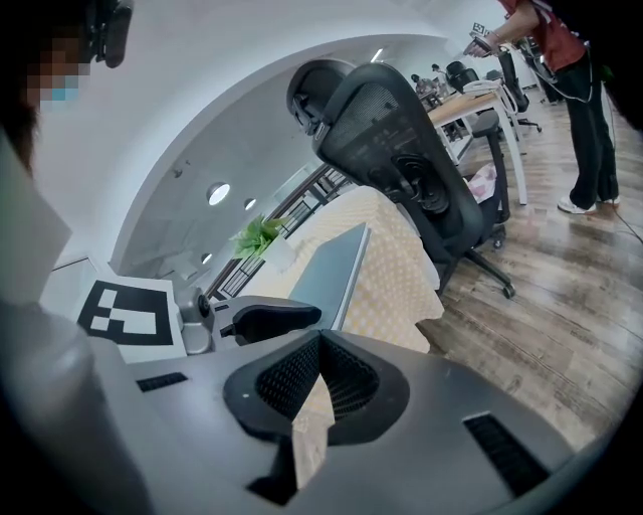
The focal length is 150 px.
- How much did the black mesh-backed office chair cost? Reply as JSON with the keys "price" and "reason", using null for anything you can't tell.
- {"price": null, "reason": "I can't tell what the chair cost from a photo."}
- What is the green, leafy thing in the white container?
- A potted plant
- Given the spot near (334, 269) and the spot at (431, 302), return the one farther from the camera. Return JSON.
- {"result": "spot at (431, 302)"}
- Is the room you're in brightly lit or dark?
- Brightly lit
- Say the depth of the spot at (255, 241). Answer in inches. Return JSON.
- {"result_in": 17.8}
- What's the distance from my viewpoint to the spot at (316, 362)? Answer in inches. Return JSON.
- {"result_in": 3.7}
